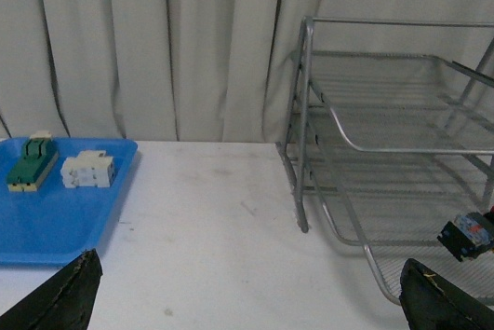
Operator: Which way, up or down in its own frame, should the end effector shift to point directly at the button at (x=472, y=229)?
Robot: down
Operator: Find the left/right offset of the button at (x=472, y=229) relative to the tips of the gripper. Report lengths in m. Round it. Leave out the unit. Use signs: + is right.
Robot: 0.22
